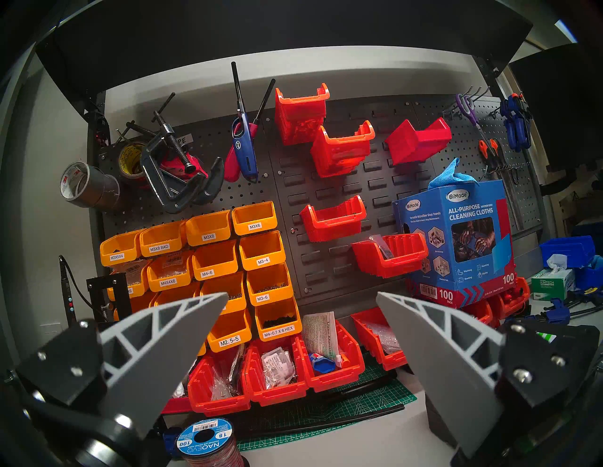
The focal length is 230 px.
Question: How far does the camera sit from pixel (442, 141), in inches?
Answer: 19.7 inches

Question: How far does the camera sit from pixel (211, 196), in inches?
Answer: 16.8 inches

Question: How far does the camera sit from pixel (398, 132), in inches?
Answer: 21.4 inches

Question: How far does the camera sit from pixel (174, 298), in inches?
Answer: 18.7 inches

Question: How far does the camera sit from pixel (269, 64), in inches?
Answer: 28.7 inches

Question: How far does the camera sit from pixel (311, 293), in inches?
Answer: 22.1 inches

